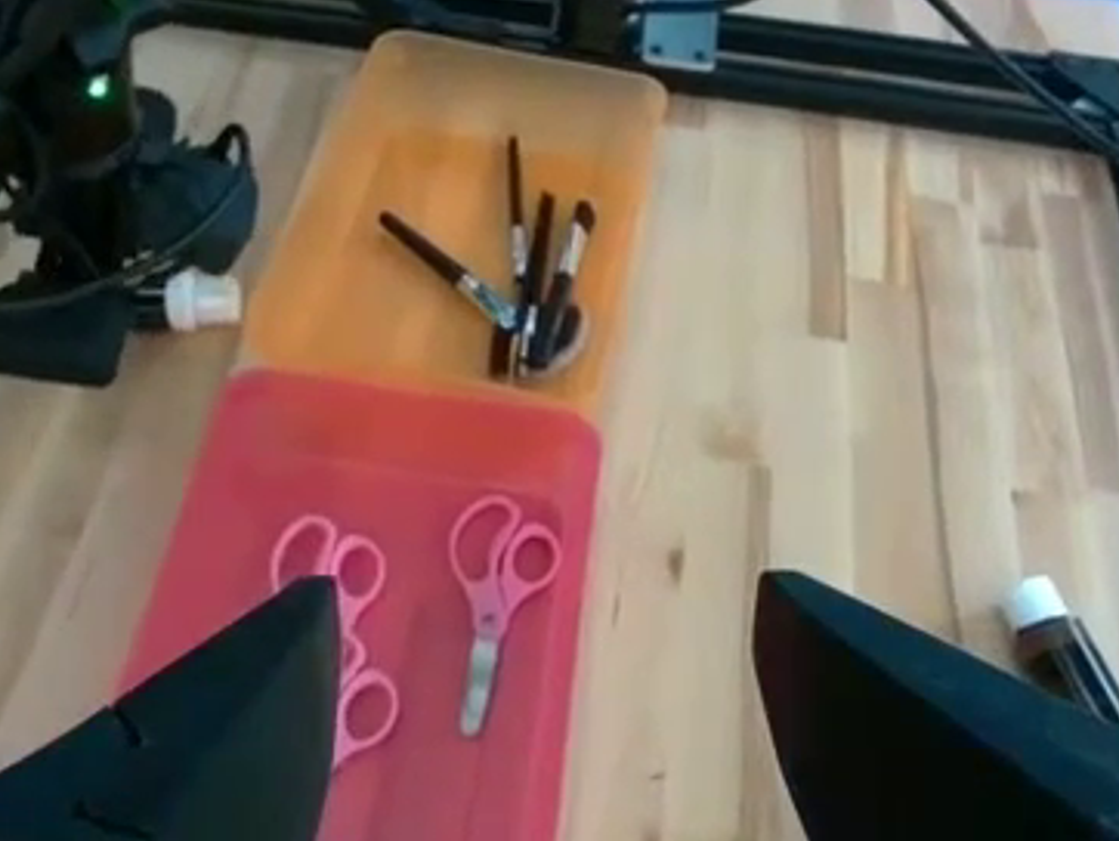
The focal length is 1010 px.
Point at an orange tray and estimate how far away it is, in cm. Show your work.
Location: (350, 313)
Endpoints: (302, 191), (630, 252)
Apparent span = sqrt((630 - 302)^2 + (252 - 191)^2) = 334 px
Real span: about 20.4 cm
Depth = focal length * real span / apparent span = 1010 * 20.4 / 334 = 61.7 cm
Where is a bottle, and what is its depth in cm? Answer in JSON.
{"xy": [1058, 653], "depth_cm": 46.9}
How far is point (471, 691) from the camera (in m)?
0.47
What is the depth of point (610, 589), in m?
0.51
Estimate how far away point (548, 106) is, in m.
0.67
